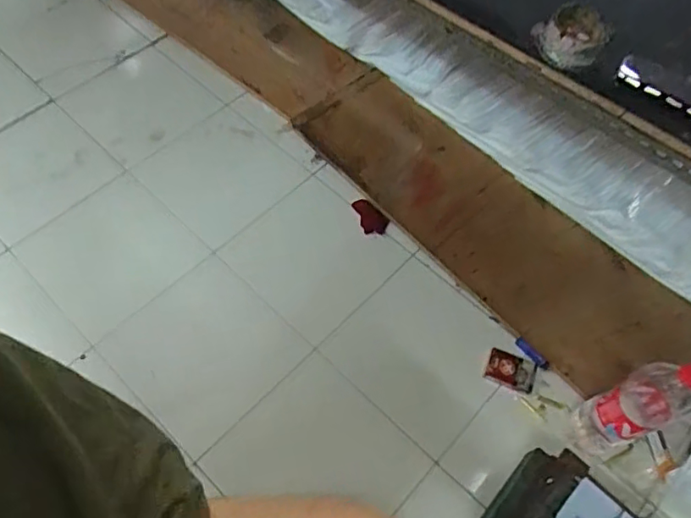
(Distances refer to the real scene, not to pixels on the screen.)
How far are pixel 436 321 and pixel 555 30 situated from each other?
0.556 metres

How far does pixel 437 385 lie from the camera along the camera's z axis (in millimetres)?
1079

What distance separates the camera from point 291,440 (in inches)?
38.97

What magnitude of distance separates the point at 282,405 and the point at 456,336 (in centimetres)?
36.2

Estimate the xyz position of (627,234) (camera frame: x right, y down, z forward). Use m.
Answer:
(0.597, -0.051, 1.240)

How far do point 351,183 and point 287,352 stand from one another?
44.0 centimetres

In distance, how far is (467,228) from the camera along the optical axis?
125.9 cm

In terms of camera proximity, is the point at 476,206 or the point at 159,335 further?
the point at 476,206

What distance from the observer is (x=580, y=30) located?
898mm

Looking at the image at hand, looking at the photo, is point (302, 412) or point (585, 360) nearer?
point (302, 412)

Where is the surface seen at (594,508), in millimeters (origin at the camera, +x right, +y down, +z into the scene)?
(363, 364, 850)

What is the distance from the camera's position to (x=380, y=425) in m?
1.035

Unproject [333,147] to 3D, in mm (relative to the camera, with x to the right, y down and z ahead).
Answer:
(-30, -265, 1352)

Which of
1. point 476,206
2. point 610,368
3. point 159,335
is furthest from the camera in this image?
point 476,206

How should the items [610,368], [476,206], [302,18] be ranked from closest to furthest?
[610,368], [476,206], [302,18]

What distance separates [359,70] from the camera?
1493 mm

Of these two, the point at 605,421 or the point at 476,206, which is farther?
the point at 476,206

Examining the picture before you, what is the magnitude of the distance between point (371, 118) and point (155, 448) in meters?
1.203

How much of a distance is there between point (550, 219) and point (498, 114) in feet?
0.909

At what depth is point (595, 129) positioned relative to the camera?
51.60 inches

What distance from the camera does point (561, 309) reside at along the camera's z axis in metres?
1.202

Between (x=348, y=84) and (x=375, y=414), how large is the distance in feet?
2.819

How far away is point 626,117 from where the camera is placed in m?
0.861
